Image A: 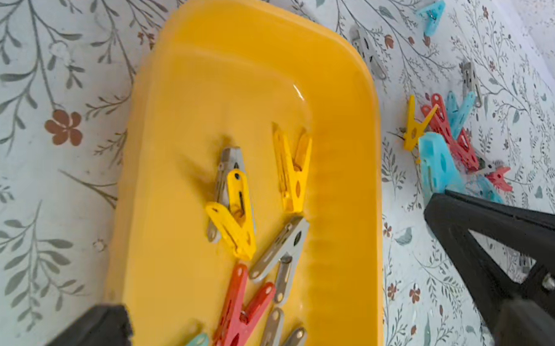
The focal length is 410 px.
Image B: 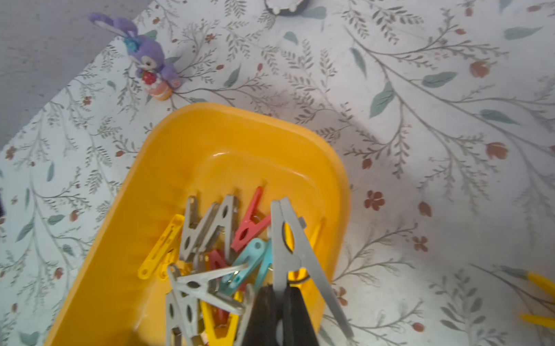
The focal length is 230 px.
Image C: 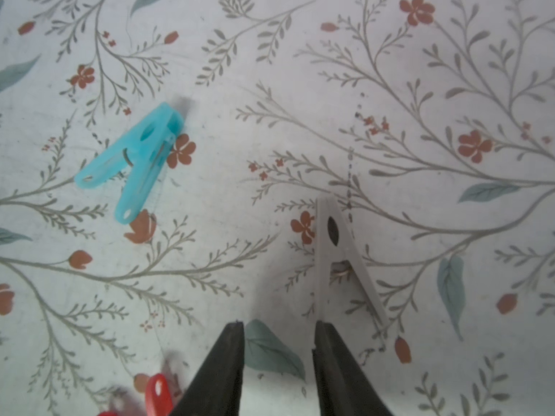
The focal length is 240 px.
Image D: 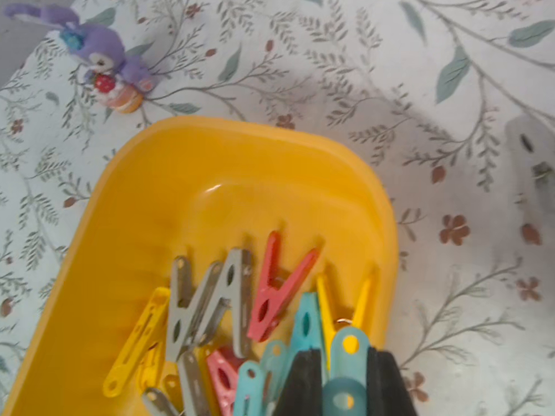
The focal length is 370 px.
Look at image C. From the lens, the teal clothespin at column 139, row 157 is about 112 millimetres away.
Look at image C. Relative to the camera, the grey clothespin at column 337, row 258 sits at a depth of 114 millimetres.
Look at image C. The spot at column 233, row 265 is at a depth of 115 millimetres.
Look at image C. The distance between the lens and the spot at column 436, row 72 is 125 millimetres.
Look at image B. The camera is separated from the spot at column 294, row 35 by 264 millimetres.
